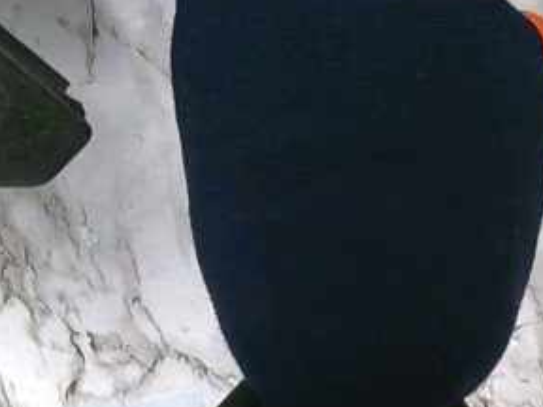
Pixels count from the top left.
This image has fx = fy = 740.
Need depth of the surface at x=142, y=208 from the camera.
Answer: 0.248 m
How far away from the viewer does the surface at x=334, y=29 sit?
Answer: 0.092 m
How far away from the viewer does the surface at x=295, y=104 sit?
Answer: 0.093 m
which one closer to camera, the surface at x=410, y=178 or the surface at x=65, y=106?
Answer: the surface at x=410, y=178
